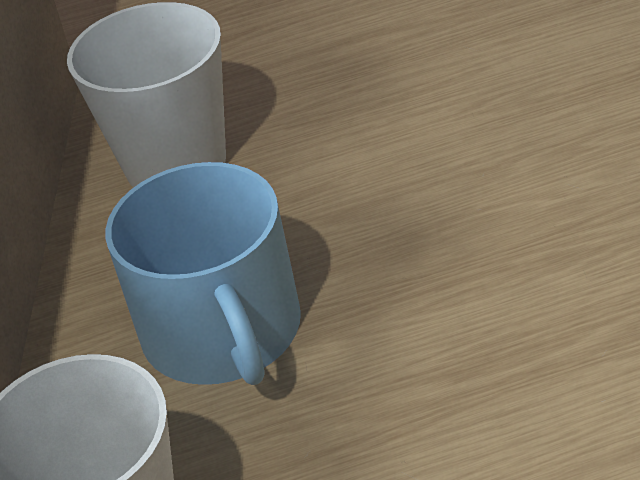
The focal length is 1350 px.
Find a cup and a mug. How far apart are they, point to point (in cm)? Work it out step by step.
Cup: pixel (162, 109), depth ≈ 77.2 cm
Mug: pixel (205, 303), depth ≈ 66.8 cm
Gap across the image ≈ 11.1 cm
Depth gap = 77.2 - 66.8 = 10.4 cm
Distance = √(gap across the image² + depth gap²) = √(11.1² + 10.4²) = 15.2 cm
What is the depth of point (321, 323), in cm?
72.9
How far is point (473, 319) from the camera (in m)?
0.715
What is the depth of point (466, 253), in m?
0.753
